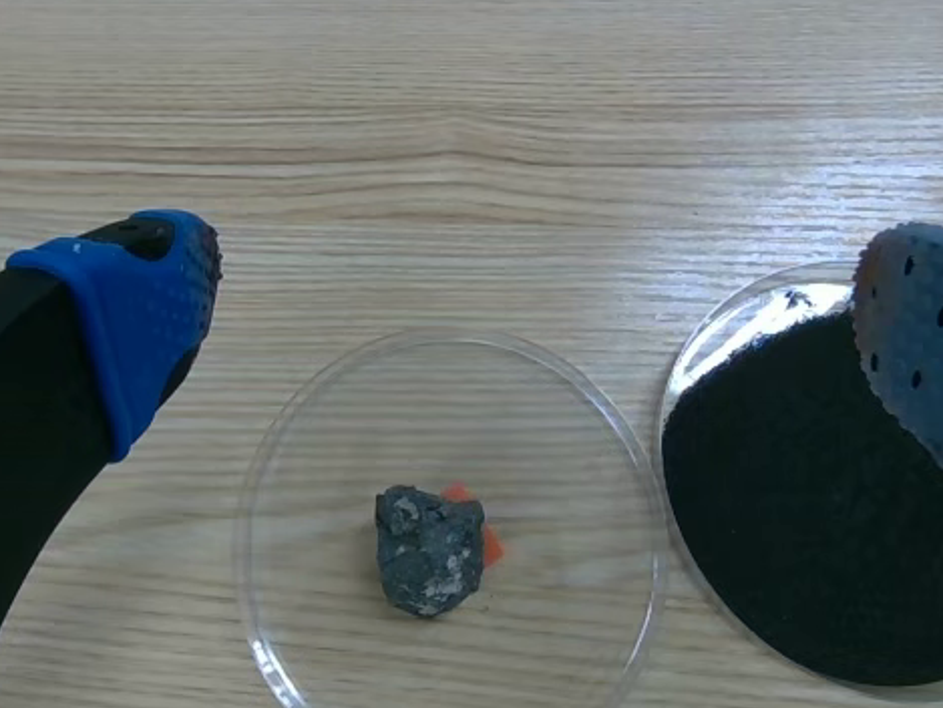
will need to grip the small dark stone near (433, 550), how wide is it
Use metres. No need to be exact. ~0.02 metres
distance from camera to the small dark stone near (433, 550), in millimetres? ~159 millimetres
